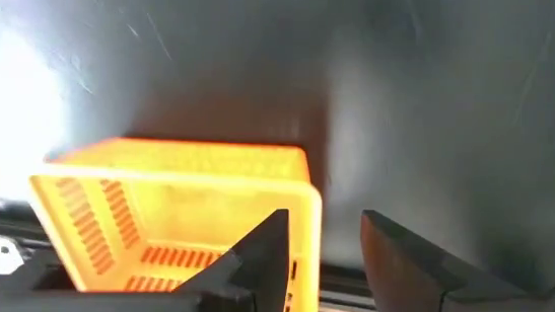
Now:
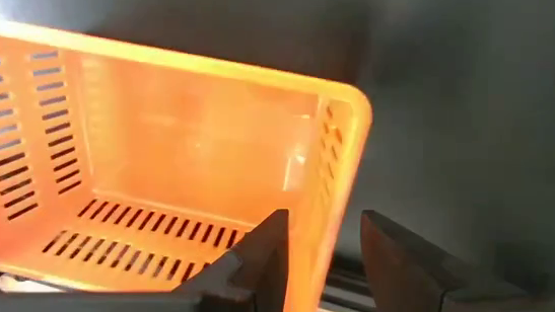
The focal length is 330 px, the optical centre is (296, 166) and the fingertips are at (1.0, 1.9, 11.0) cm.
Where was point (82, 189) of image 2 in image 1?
[141, 241]
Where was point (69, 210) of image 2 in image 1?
[134, 259]
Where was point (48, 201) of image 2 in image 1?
[119, 255]
